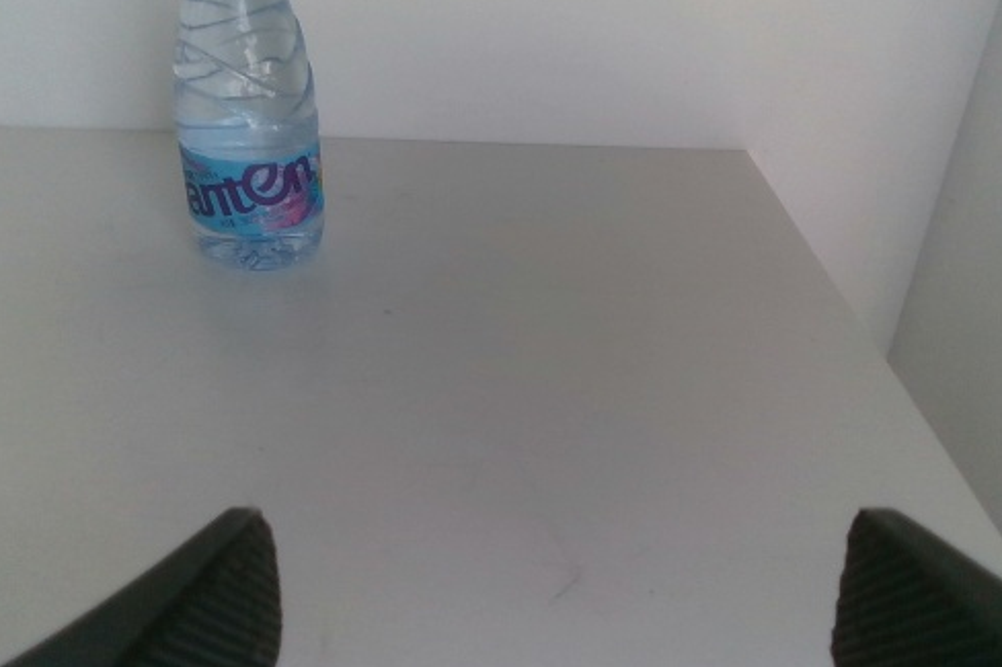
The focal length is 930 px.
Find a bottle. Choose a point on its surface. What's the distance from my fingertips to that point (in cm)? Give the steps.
Where the fingertips would meet: pixel (559, 577), depth ≈ 11.9 cm
Bottle: pixel (243, 79), depth ≈ 42.7 cm
Forward = object depth - fingertip depth = 42.7 - 11.9 = 30.8 cm
Right of the fingertips ≈ -12.6 cm
Down from the fingertips ≈ -14.6 cm
Distance = sqrt(forward^2 + right^2 + down^2) = sqrt(30.8^2 + (-12.6)^2 + (-14.6)^2) = 36.3 cm
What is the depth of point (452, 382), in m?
0.403
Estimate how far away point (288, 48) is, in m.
0.437
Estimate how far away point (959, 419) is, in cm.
66.6
